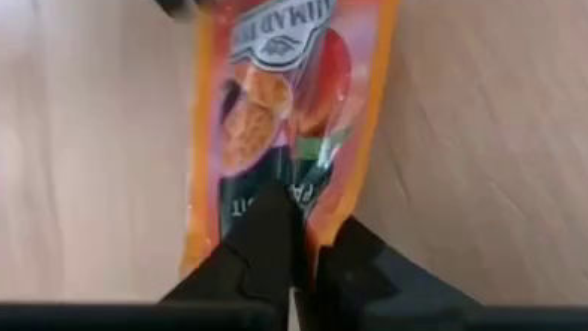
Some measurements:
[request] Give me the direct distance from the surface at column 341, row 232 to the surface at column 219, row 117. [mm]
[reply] about 51 mm
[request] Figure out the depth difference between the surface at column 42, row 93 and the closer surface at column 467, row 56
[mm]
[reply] about 39 mm
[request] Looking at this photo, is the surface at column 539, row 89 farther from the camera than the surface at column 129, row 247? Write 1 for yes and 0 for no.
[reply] 0
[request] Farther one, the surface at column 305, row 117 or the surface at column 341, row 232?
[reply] the surface at column 305, row 117
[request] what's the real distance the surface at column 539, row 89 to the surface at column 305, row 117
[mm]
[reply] about 48 mm
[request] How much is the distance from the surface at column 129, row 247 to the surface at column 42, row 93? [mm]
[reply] about 61 mm
